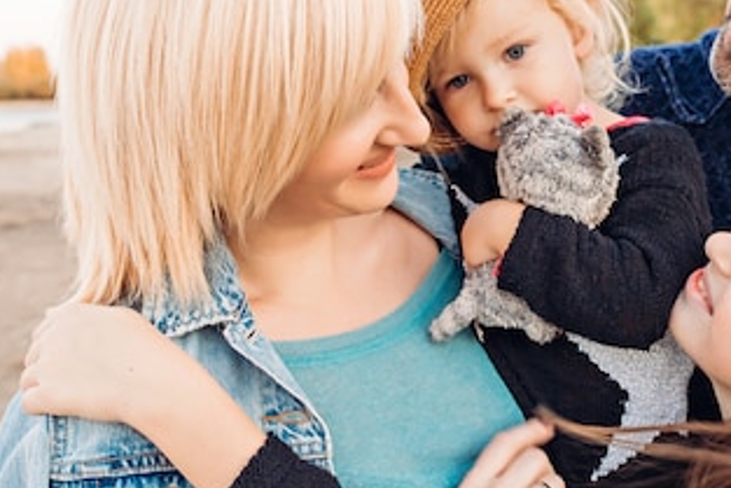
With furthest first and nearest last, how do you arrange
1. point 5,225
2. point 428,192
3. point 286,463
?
point 5,225, point 428,192, point 286,463

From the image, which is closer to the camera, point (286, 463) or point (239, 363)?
point (286, 463)

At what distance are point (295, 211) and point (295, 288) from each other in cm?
15

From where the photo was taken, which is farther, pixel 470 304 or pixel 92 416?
pixel 470 304

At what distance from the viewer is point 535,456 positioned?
1550mm

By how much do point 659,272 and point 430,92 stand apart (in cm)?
67

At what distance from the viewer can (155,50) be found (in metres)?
1.35

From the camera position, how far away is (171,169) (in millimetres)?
1417

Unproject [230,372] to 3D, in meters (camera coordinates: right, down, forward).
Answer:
(-0.21, 0.20, 1.53)

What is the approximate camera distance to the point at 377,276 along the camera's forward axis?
1.77m

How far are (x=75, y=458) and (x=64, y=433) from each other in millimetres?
40

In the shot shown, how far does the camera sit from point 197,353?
1525 millimetres

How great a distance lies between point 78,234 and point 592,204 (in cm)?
85

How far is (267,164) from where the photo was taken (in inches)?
56.4

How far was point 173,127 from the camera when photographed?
4.54ft

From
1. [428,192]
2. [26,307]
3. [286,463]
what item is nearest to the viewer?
[286,463]

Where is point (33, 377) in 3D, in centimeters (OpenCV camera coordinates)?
(-46, 19, 140)

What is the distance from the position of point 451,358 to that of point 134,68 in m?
0.71

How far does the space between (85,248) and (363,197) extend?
0.43 meters

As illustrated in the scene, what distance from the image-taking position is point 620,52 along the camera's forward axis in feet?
8.28

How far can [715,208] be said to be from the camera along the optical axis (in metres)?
2.27

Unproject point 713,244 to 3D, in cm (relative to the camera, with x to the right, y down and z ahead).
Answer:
(58, 0, 161)
